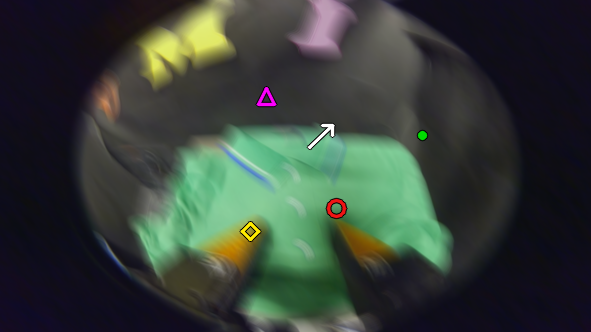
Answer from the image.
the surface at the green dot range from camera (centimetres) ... 38.1
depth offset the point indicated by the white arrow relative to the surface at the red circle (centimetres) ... 44.0
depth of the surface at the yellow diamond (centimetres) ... 11.2
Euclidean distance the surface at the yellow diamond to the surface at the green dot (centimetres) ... 58.7
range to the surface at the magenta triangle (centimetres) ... 47.1
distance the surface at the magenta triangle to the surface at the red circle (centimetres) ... 50.1
